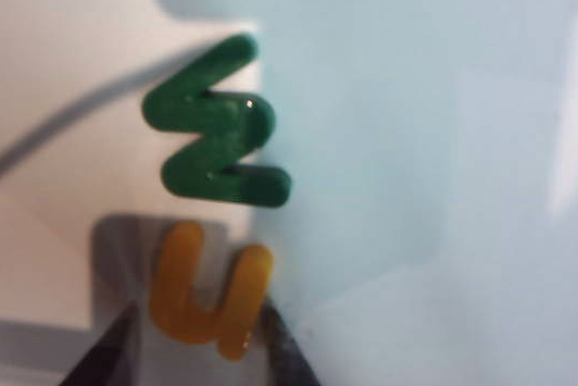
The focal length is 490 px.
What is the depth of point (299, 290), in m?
0.099
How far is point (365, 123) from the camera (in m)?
0.090
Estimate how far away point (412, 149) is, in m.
0.089
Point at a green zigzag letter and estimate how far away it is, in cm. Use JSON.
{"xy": [234, 122], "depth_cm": 8.9}
